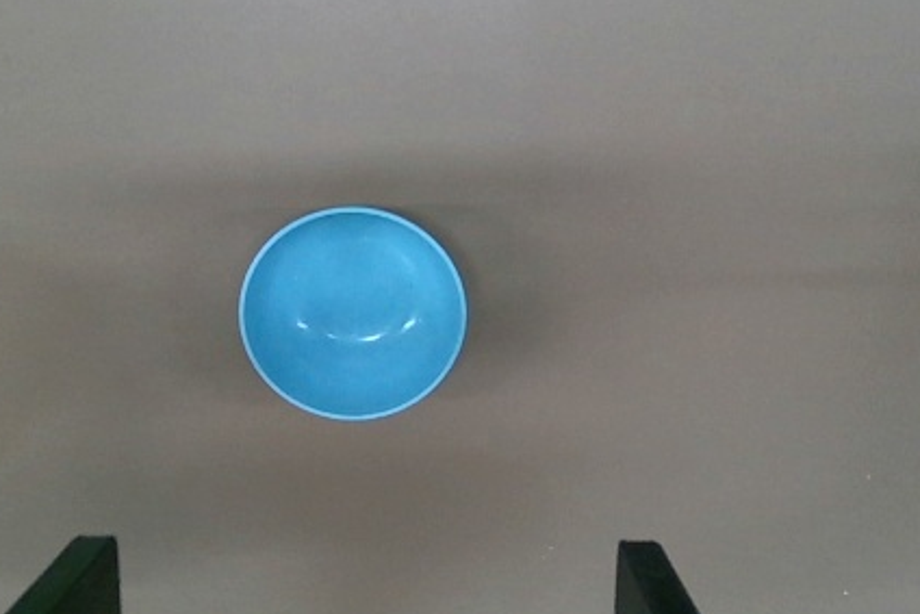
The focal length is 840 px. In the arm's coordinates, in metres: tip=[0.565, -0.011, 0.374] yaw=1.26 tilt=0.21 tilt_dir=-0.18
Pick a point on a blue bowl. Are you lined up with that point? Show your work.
Blue bowl: at (354, 300)
Going straight down, the gripper lands at: (390, 165)
Error right in the picture ≈ -0.026 m
Error up in the picture ≈ -0.086 m
Picture right, in the arm's axes = (cos(yaw), sin(yaw)) = (cos(1.26), sin(1.26)) = (0.306, 0.952)
Picture up, in the arm's axes = (-sin(yaw), cos(yaw)) = (-0.952, 0.306)
Move = error right · picture right + error up · picture up = -0.026 · (0.306, 0.952) + (-0.086) · (-0.952, 0.306) = (0.074, -0.051) m
Goal = tip + move = (0.565, -0.011) + (0.074, -0.051) = (0.639, -0.062) m
Length of the move = √(0.074² + (-0.051)²) = 0.090 m
Lined up (within 0.02 m)? 0.090 ≥ 0.02, so no
